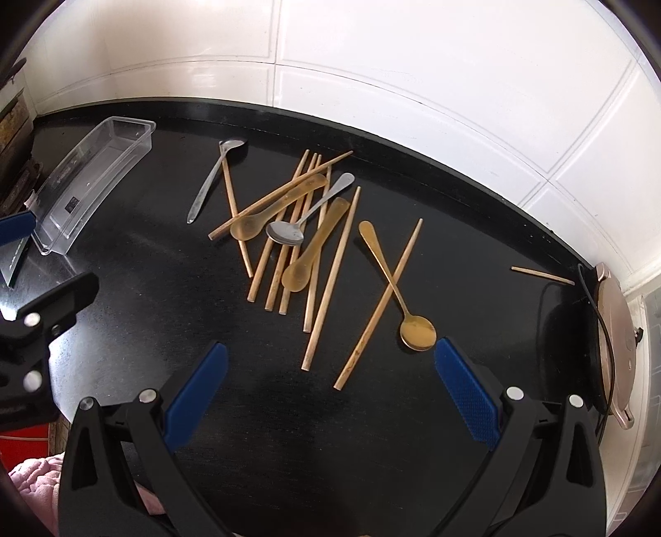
Question: Could you estimate how far the surface at (209, 257) is from the camera?
A. 88.6cm
B. 163.0cm
C. 26.2cm
D. 48.2cm
Answer: C

Question: Could you estimate how far the surface at (201, 393) is from the camera?
A. 15.8cm
B. 8.3cm
C. 4.3cm
Answer: B

Question: Could you estimate how far the surface at (496, 176) is from the camera?
A. 10.8cm
B. 18.5cm
C. 6.3cm
D. 31.7cm
Answer: D

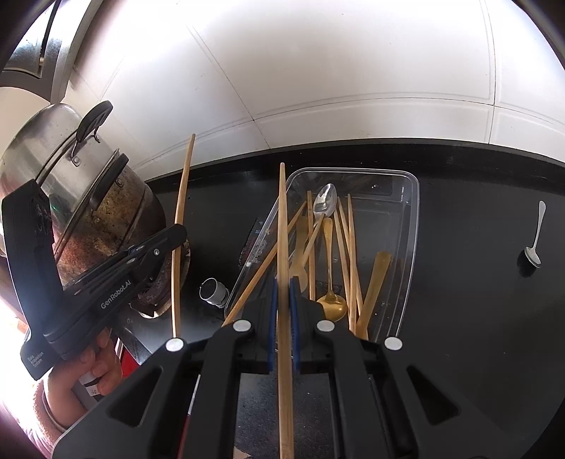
Question: Could you estimate how far the surface at (230, 99) is from the camera?
A. 71.4cm
B. 21.7cm
C. 129.4cm
D. 39.4cm
Answer: D

Question: Could you estimate how far the surface at (191, 110) is from the camera?
A. 22.5cm
B. 44.5cm
C. 31.7cm
Answer: B

Question: Could you estimate how far the surface at (271, 386) is from the camera?
A. 53.9cm
B. 16.1cm
C. 36.0cm
D. 24.1cm
Answer: D

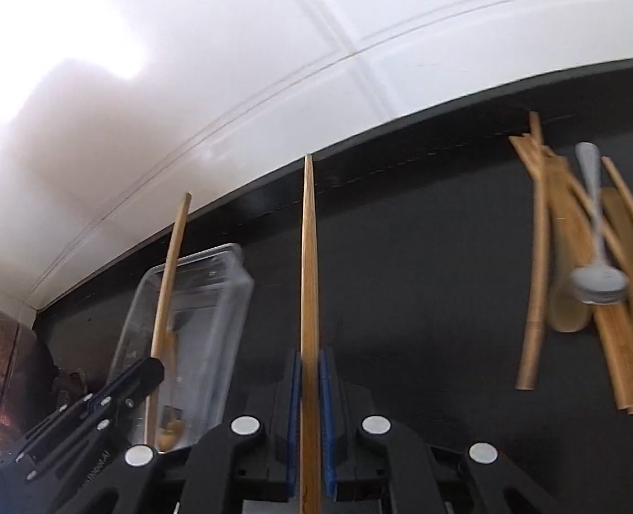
Question: Could you estimate how far the surface at (288, 109) is from the camera?
A. 57.0cm
B. 31.9cm
Answer: B

Question: Could you estimate how far the surface at (332, 145) is from the camera?
A. 34.5cm
B. 17.3cm
C. 68.8cm
Answer: A

Question: Could you estimate how far the surface at (420, 131) is from the camera?
A. 30.0cm
B. 8.8cm
C. 55.6cm
D. 16.2cm
Answer: A

